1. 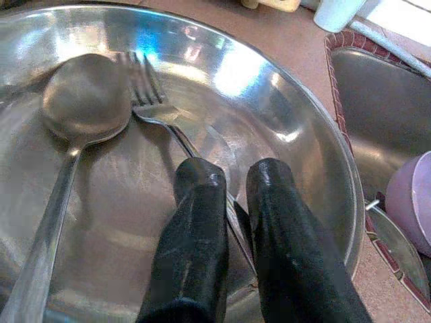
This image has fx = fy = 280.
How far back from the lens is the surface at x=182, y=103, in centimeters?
17.0

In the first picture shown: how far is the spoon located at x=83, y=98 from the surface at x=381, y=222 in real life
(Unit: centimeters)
33.3

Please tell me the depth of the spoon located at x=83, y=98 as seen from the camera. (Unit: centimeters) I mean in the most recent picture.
12.8

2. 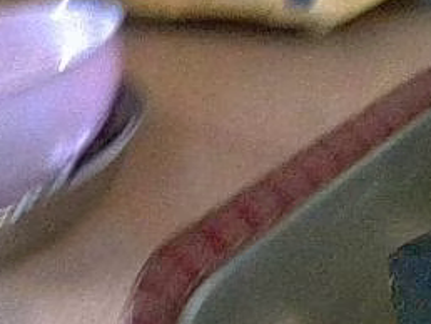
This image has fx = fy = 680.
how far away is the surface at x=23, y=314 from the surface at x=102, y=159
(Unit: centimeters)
6.8

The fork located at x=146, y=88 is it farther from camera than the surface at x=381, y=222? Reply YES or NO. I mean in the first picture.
NO

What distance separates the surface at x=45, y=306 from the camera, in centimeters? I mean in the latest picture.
23.4

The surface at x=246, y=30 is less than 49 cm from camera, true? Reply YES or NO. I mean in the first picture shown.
YES

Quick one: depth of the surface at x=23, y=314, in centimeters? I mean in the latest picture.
23.1

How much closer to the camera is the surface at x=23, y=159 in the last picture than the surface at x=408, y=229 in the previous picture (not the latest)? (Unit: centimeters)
6.0

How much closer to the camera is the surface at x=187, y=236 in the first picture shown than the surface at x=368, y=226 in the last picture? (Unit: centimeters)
27.2

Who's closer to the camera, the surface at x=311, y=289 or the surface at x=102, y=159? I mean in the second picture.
surface at x=102, y=159

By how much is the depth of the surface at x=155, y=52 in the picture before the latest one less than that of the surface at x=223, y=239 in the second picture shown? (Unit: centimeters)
10.1

